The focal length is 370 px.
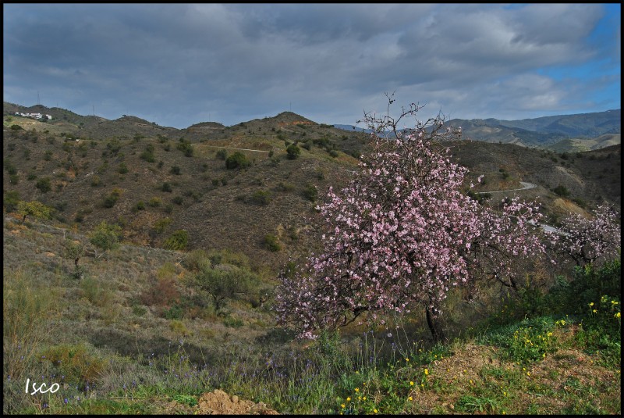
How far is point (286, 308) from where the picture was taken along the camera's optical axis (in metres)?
8.35

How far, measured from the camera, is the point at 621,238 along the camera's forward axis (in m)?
14.5

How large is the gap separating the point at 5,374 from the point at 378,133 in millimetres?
9139

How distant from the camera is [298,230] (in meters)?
40.3

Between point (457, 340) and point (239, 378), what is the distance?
4.08 m

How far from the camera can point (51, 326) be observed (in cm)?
1209

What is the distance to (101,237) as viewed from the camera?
27984mm

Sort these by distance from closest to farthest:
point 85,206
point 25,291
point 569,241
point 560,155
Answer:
point 25,291 → point 569,241 → point 85,206 → point 560,155

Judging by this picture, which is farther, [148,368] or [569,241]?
[569,241]

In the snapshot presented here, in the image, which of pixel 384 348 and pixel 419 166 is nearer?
pixel 419 166

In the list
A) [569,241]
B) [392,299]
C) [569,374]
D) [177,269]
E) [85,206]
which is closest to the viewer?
[569,374]

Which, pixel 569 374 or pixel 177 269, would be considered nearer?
pixel 569 374

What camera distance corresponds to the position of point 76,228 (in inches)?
1735

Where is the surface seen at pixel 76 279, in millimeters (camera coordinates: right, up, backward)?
(-13393, -3998, -20906)

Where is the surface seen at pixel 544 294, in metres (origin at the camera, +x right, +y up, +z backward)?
(5.74, -2.10, -9.05)

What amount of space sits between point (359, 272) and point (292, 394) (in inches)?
98.7

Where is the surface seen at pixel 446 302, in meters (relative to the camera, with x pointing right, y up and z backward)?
(4.44, -3.09, -12.12)

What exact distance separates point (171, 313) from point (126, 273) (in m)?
7.52

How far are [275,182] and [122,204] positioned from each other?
21219mm

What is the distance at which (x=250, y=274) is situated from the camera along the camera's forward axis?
89.9ft

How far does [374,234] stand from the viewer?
6816 millimetres

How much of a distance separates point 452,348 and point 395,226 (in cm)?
240

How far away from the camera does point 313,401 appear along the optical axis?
17.8ft
